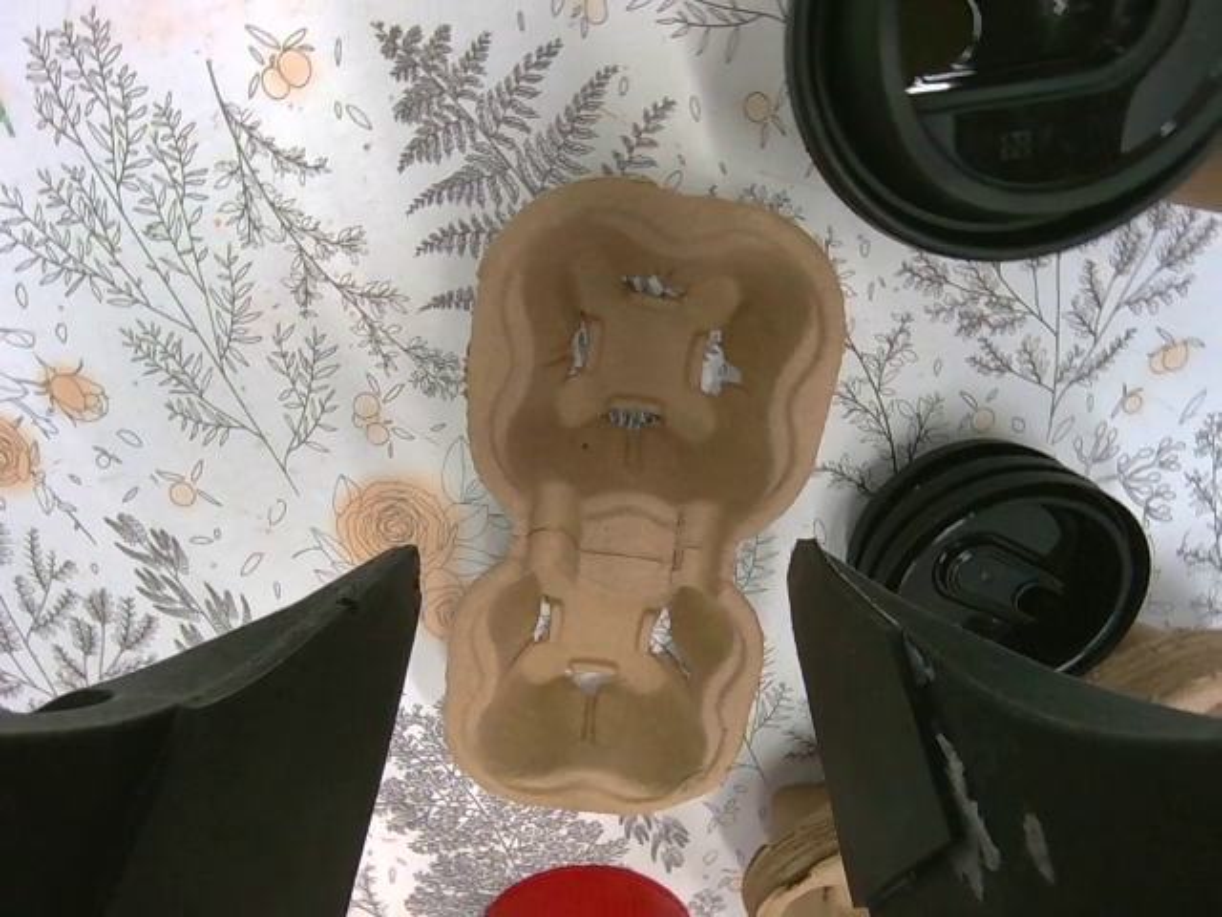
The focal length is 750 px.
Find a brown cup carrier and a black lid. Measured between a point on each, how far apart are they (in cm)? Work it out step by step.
Brown cup carrier: pixel (634, 472), depth ~ 24.2 cm
Black lid: pixel (986, 533), depth ~ 25.3 cm
Gap in the image plane ~ 12.1 cm
Depth gap = 25.3 - 24.2 = 1.1 cm
Distance = sqrt(gap in the image plane**2 + depth gap**2) = sqrt(12.1**2 + 1.1**2) = 12.1 cm
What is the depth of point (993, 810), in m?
0.07
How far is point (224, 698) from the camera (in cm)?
7.6
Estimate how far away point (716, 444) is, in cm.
25.7
